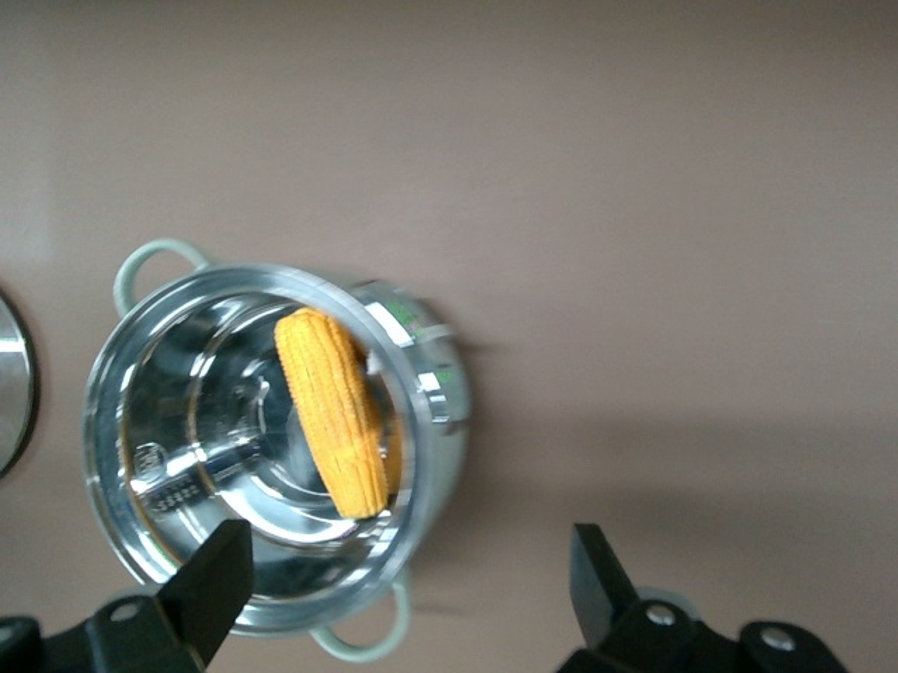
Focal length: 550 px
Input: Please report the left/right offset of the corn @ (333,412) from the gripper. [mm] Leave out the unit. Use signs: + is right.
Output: -67
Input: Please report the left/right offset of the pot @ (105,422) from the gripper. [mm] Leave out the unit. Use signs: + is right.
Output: -205
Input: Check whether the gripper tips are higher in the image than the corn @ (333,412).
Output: no
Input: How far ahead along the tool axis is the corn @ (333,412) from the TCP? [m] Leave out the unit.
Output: 0.201
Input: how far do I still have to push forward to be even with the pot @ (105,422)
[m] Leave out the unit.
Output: 0.176
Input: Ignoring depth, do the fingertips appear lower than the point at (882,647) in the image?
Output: no
